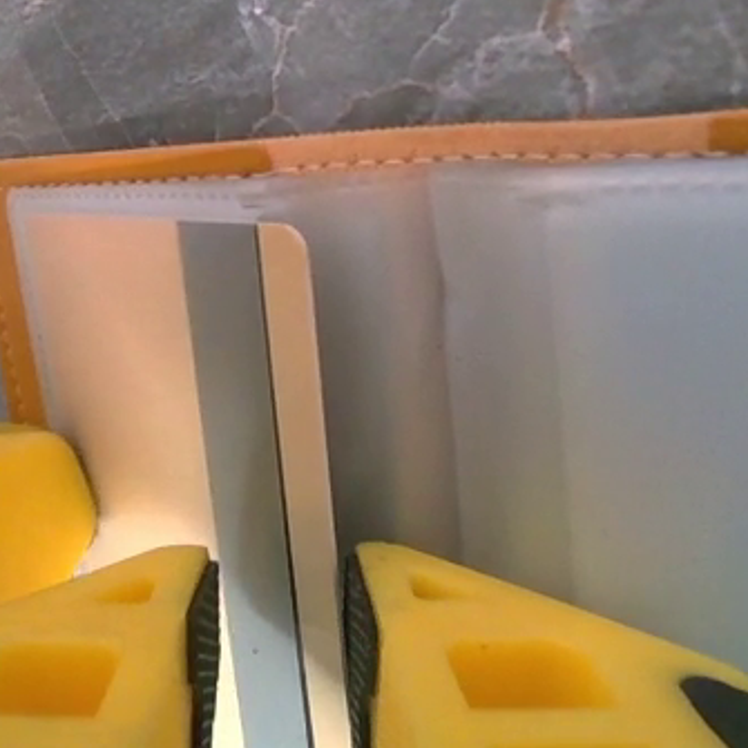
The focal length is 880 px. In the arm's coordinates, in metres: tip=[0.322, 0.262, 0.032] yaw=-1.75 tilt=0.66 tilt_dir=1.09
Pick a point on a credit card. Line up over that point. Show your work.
Credit card: pixel (271, 418)
Going straight down, the gripper lands at: (290, 575)
Offset right in the picture ≈ -0.002 m
Offset up in the picture ≈ 0.018 m
Picture right, in the arm's axes = (cos(yaw), sin(yaw)) = (cos(-1.75), sin(-1.75)) = (-0.178, -0.984)
Picture up, in the arm's axes = (-sin(yaw), cos(yaw)) = (0.984, -0.178)
Move = offset right × picture right + offset up × picture up = -0.002 × (-0.178, -0.984) + 0.018 × (0.984, -0.178) = (0.018, -0.001) m
New position = tip + move = (0.322, 0.262) + (0.018, -0.001) = (0.340, 0.261) m
Distance to move = √(0.018² + (-0.001)²) = 0.018 m
Already lined up (within 0.02 m)? 0.018 < 0.02, so yes
